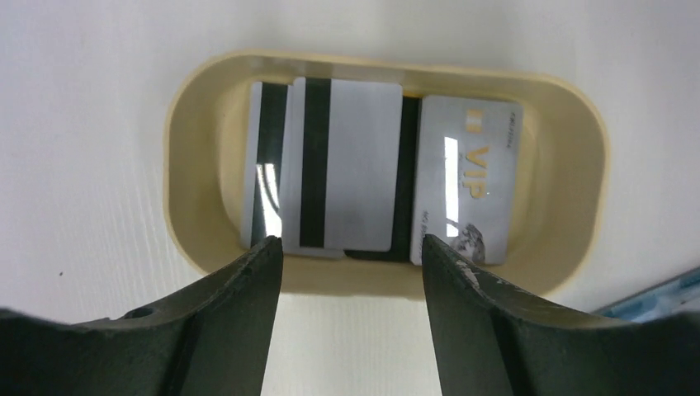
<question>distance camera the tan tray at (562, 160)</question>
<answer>0.183 metres</answer>
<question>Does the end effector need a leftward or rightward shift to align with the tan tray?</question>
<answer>right</answer>
